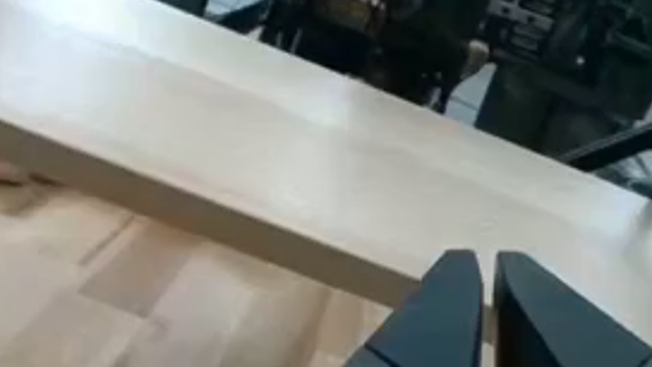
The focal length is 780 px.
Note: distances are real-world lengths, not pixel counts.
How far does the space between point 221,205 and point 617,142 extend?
0.614m

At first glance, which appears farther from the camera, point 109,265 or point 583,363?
point 109,265

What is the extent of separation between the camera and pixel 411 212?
283 millimetres

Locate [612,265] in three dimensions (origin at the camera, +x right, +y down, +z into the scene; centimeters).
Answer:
(11.9, 3.4, 31.2)

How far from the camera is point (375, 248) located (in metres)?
0.244

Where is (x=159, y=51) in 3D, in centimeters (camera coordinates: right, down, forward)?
(-7.0, -5.7, 34.1)

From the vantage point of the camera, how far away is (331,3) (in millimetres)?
1881

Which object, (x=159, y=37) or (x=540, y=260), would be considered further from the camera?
(x=159, y=37)

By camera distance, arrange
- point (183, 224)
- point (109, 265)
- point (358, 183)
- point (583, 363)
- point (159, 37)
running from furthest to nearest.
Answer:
point (109, 265) → point (159, 37) → point (358, 183) → point (183, 224) → point (583, 363)

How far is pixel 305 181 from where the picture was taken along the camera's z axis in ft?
0.894

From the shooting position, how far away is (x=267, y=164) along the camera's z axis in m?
0.273

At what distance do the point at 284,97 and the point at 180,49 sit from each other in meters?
0.050

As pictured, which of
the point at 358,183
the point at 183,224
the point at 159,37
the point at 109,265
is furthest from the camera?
the point at 109,265

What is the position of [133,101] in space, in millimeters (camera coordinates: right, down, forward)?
(-65, -28, 277)

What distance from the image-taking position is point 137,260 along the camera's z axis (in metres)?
0.466

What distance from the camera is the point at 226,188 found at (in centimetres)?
24.3

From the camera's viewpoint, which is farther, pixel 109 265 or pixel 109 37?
pixel 109 265

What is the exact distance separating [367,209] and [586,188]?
185 millimetres

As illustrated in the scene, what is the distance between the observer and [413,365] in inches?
2.75

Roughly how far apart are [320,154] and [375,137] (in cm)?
5.2

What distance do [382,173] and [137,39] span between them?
12.3cm

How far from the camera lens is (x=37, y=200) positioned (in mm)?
489

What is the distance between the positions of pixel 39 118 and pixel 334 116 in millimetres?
142
